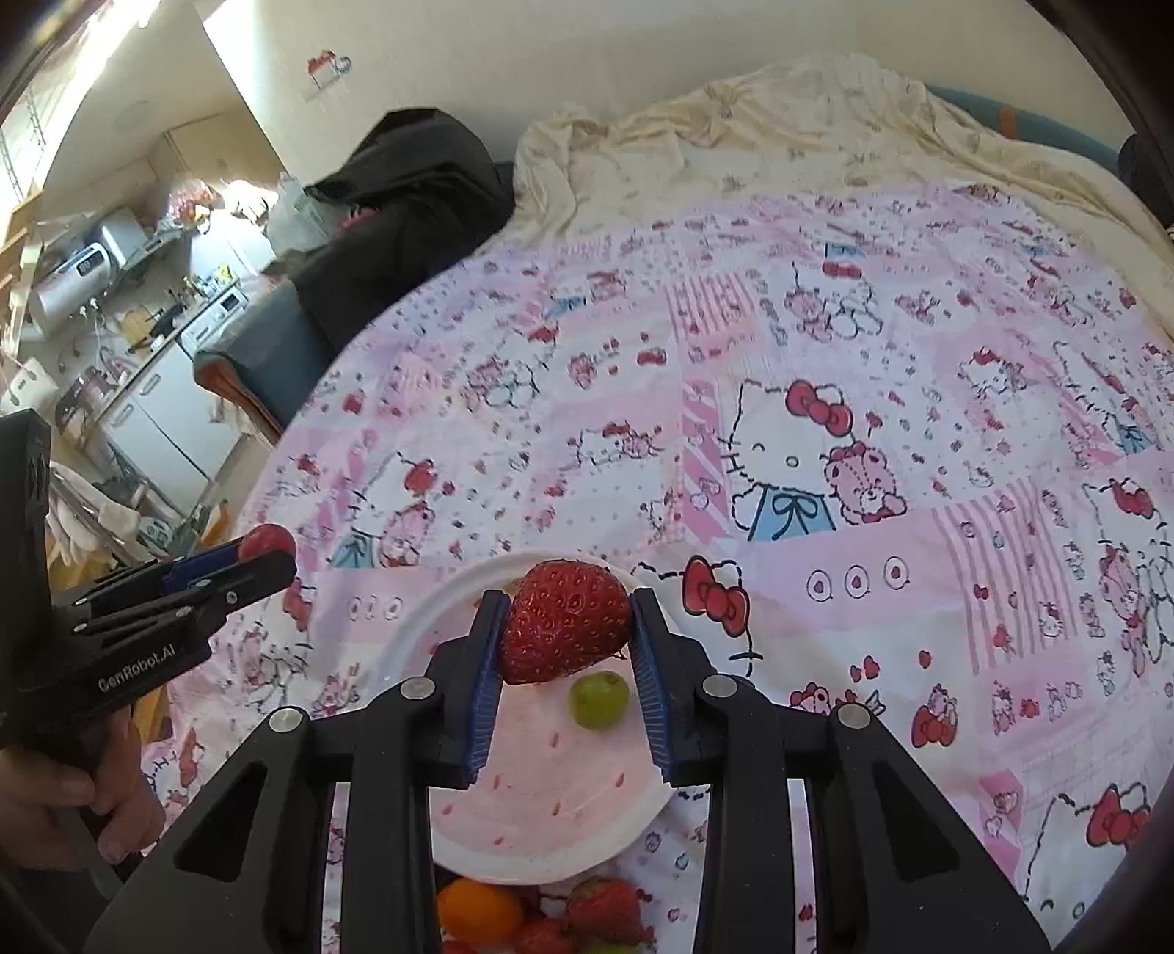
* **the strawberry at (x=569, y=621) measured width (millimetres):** 31
